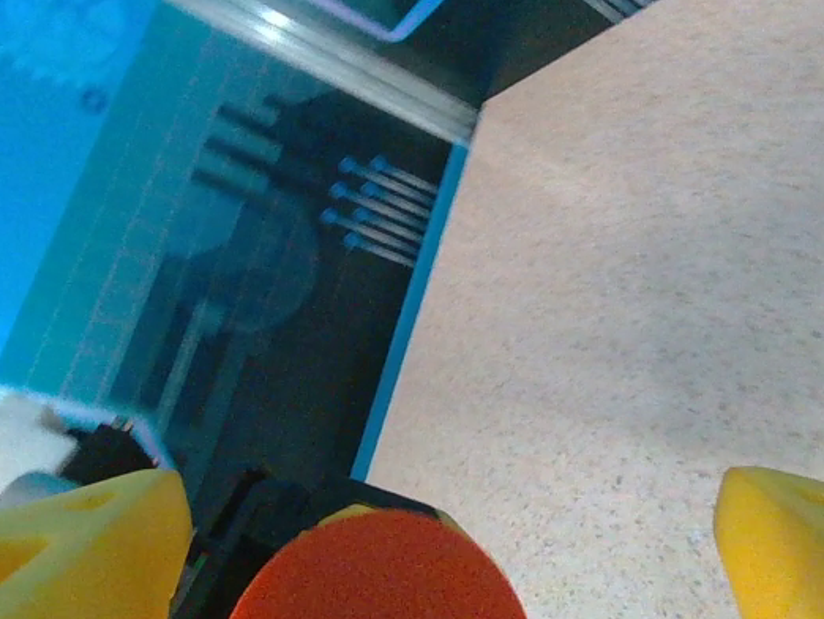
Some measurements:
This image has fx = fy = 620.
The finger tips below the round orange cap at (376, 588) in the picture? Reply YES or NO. NO
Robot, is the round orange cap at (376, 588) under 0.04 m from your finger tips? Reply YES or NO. YES
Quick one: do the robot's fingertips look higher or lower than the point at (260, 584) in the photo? higher
